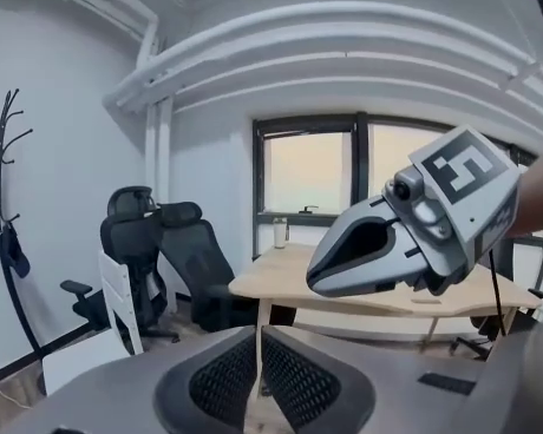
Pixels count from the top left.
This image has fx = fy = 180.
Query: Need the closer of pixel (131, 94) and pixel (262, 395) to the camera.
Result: pixel (262, 395)
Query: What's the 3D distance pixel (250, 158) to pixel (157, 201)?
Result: ~0.86 meters
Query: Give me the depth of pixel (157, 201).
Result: ~1.31 meters
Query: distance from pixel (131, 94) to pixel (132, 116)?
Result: ~0.29 meters
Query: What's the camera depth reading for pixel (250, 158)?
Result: ~1.49 meters
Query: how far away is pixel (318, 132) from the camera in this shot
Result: ~1.40 meters
